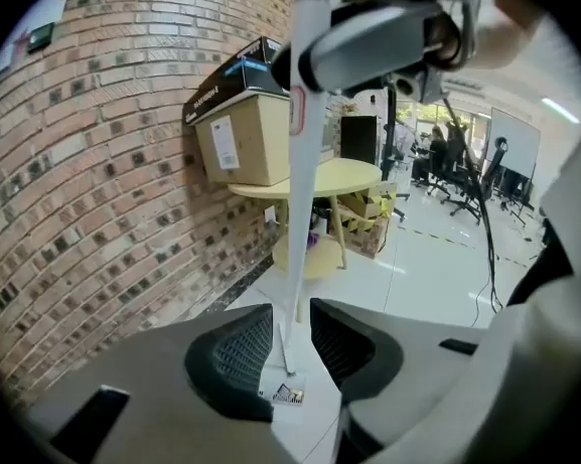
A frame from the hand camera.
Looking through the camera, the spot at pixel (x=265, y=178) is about 0.39 metres away.
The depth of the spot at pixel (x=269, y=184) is 0.39 metres.
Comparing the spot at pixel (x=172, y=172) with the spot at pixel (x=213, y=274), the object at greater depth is the spot at pixel (x=213, y=274).
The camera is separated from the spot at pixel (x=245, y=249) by 0.88 metres.
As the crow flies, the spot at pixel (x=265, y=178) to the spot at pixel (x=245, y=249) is 0.58 metres.
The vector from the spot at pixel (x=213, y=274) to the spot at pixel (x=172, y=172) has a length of 0.53 metres.
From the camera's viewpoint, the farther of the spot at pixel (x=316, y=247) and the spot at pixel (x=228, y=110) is the spot at pixel (x=316, y=247).
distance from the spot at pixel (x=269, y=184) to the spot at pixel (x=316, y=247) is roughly 0.53 metres
